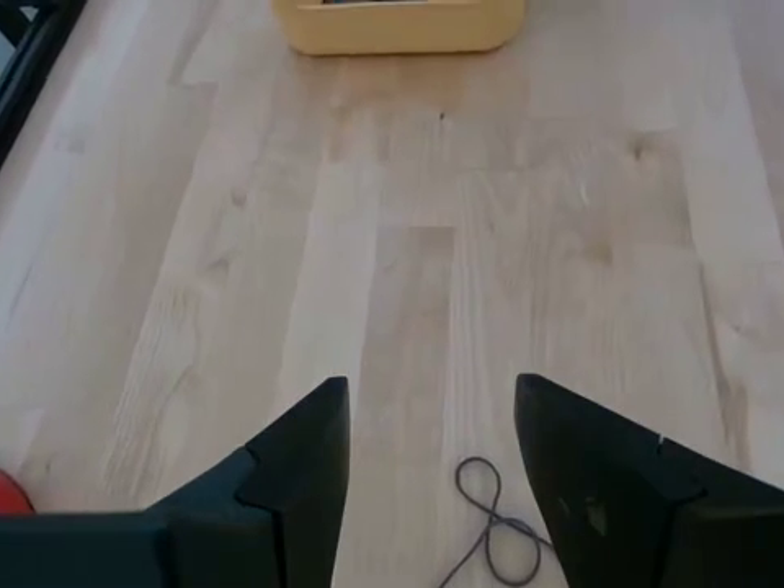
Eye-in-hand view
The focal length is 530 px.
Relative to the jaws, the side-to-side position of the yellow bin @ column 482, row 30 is 6 centimetres right.
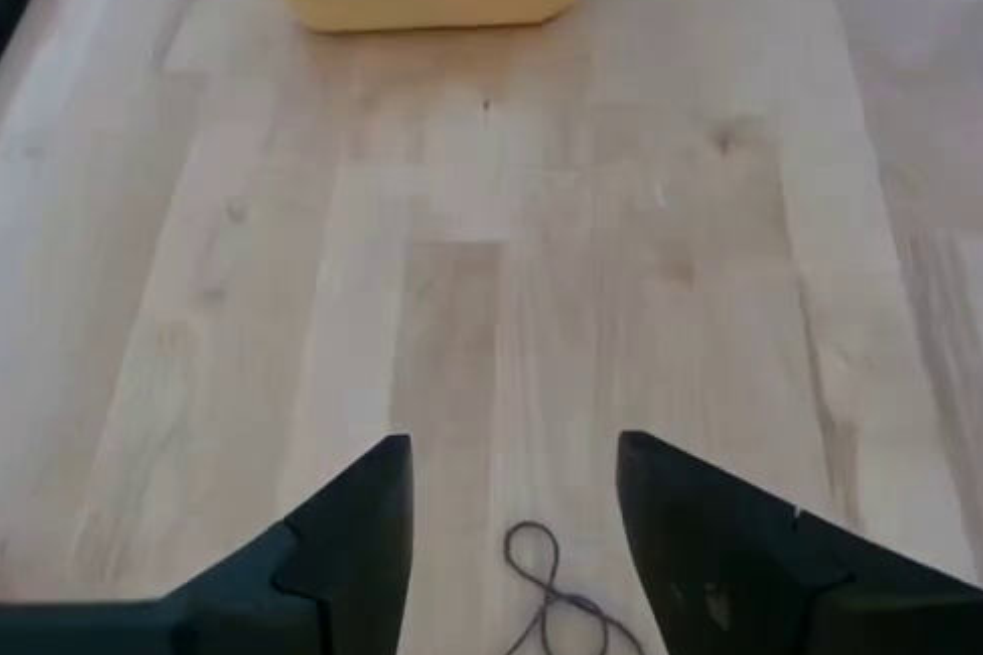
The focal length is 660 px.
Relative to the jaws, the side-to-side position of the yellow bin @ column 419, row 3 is 3 centimetres left.
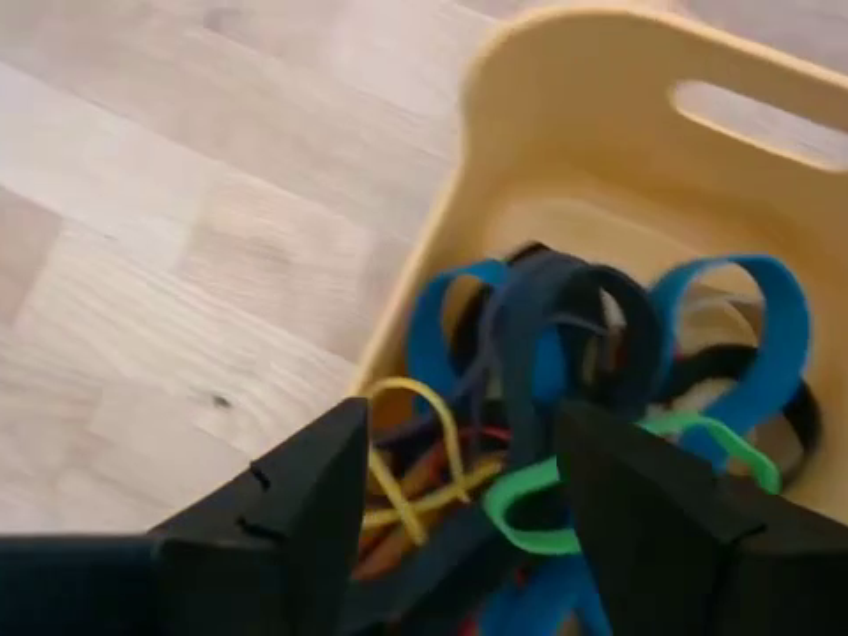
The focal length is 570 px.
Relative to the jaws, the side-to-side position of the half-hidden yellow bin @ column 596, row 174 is 5 centimetres right.
